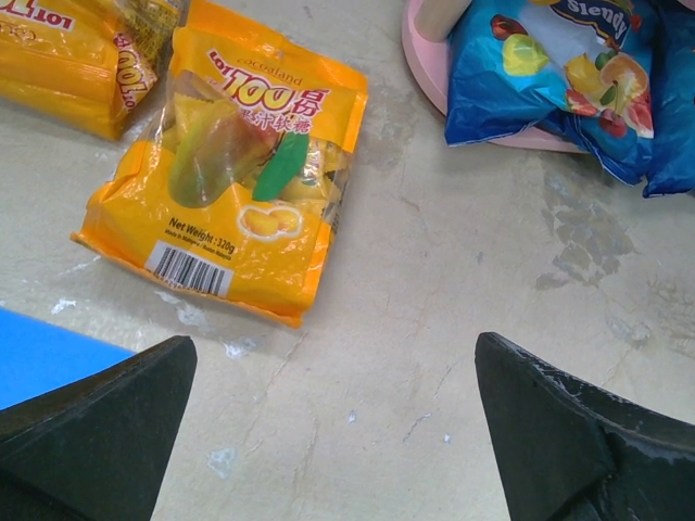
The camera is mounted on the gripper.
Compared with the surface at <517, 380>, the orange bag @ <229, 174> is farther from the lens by 14.6 centimetres.
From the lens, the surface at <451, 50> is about 35.4 centimetres away.
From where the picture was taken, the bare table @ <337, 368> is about 31.4 centimetres away.
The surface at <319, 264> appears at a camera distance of 26.2 centimetres.
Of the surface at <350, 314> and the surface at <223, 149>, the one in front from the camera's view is the surface at <223, 149>.
